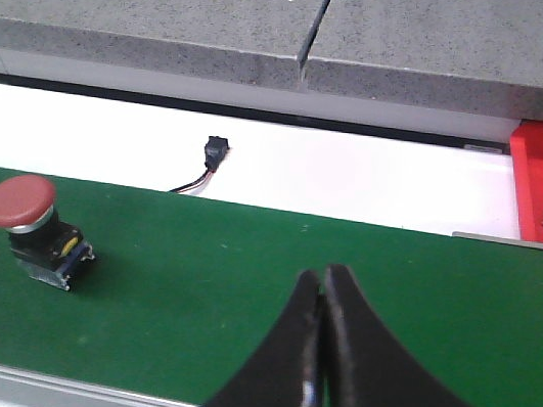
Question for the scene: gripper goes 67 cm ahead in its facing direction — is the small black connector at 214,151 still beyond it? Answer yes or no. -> No.
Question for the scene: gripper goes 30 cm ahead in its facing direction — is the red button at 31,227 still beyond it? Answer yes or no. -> No.
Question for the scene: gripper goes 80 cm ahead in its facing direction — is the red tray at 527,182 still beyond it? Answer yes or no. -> No.
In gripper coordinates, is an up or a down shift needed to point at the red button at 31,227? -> Down.
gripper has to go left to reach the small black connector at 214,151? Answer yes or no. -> Yes.
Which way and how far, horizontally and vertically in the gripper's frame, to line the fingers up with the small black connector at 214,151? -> Left by 0.112 m / down by 0.090 m.
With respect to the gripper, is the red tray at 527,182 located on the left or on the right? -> Right.
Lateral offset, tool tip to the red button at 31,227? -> Left by 0.172 m.
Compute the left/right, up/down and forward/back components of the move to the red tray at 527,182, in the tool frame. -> Right by 0.183 m / down by 0.100 m / forward by 0.329 m.
